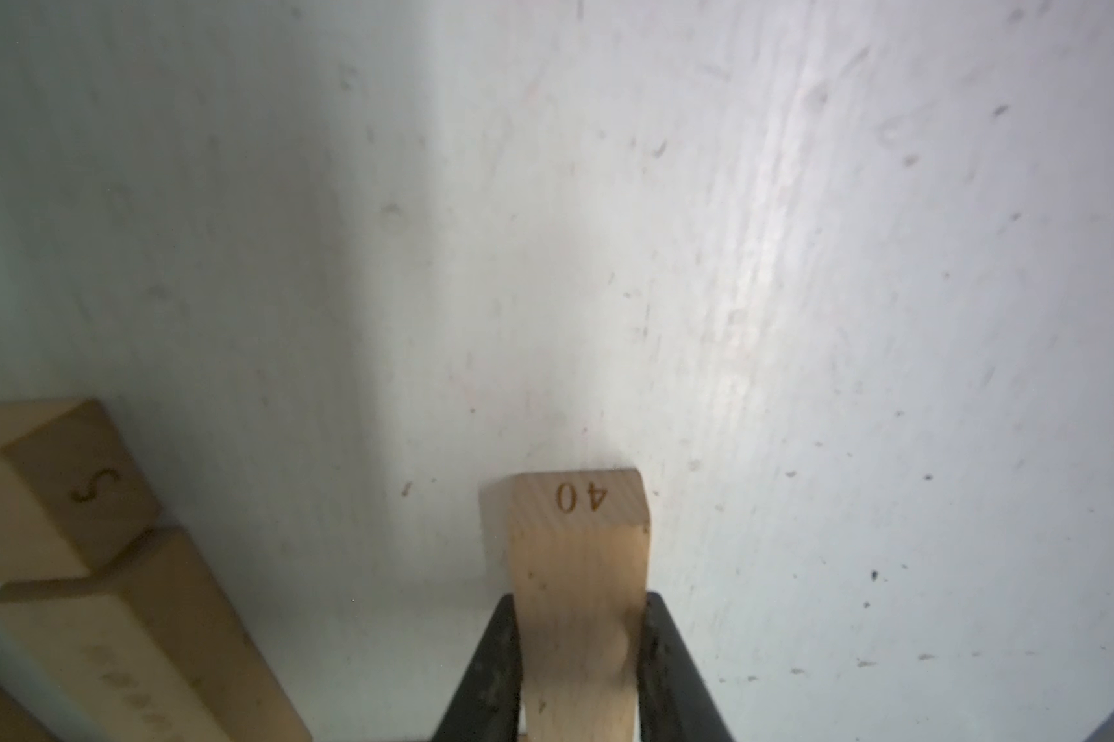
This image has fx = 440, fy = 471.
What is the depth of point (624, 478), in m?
0.08
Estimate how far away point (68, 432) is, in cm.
6.5
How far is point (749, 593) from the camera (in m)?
0.10
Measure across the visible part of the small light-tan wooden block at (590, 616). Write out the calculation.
Real span ≈ 2.3 cm
Edge pixels: (517, 616), (642, 616)
Span in the image = 642 - 517 = 125 px
